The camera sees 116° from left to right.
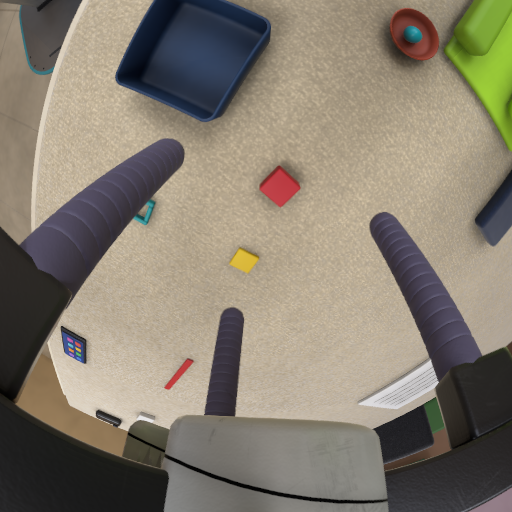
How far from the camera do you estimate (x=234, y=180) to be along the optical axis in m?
0.271

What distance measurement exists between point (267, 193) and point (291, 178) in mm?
30

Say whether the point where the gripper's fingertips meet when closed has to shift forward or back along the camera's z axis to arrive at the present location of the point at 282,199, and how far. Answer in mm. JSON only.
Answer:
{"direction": "forward", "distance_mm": 122}

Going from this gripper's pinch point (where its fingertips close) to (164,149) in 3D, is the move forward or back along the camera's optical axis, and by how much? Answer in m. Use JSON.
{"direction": "back", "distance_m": 0.051}

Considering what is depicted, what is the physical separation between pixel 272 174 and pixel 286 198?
0.098 feet

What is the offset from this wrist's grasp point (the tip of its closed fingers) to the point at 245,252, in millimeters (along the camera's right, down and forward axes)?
(-17, 6, 178)

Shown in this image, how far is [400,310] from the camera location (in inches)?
15.09

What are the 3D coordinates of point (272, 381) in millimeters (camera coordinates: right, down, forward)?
(37, 284, 525)

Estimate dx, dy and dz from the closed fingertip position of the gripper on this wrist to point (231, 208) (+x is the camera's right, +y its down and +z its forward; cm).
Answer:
(-3.3, -4.4, 15.0)

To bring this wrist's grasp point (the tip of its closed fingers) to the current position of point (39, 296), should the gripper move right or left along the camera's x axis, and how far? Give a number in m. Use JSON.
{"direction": "left", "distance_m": 0.041}

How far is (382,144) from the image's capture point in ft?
0.775

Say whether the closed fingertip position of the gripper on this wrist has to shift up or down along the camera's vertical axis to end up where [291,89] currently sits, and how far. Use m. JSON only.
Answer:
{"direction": "up", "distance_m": 0.154}

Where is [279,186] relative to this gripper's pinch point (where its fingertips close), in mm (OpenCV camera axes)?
(20, -61, 114)

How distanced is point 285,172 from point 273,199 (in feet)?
0.104

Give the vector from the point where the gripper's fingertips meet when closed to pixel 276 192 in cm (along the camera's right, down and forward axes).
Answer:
(1.7, -5.6, 11.8)

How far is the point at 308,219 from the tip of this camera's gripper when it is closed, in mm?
168

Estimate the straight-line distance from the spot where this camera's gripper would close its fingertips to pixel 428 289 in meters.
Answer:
0.090

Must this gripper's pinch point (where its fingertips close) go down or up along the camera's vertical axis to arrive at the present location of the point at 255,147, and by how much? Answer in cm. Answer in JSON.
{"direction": "up", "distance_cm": 10.3}

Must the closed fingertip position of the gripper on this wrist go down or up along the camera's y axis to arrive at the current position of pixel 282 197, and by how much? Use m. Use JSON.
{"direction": "up", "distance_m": 0.051}

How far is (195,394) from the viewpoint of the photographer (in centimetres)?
59.2
